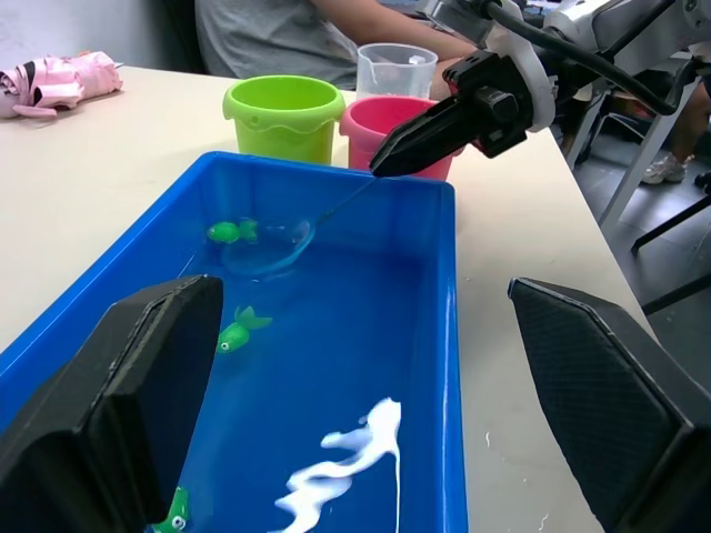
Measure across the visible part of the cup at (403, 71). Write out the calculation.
True size ~ 9.8 cm
Edge pixels: (358, 71), (433, 71)
Size in pixels = 433 - 358 = 75 px
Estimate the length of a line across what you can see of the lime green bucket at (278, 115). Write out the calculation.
True size ~ 10.7 cm
Edge pixels: (223, 108), (334, 123)
Size in pixels = sqrt((334 - 223)**2 + (123 - 108)**2) = 112 px
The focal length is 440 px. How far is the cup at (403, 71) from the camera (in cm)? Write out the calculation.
Distance from the camera = focal length * true size / size in pixels = 440 * 9.8 / 75 = 57.5 cm
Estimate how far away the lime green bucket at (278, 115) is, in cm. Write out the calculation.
Distance from the camera = focal length * true size / size in pixels = 440 * 10.7 / 112 = 42.0 cm
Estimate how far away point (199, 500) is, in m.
0.200
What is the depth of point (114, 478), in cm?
5.9
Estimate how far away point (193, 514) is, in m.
0.195
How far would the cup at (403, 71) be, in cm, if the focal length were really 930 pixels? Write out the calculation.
Distance from the camera = focal length * true size / size in pixels = 930 * 9.8 / 75 = 121.5 cm
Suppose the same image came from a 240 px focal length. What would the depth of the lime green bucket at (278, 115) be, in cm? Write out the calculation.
Distance from the camera = focal length * true size / size in pixels = 240 * 10.7 / 112 = 22.9 cm
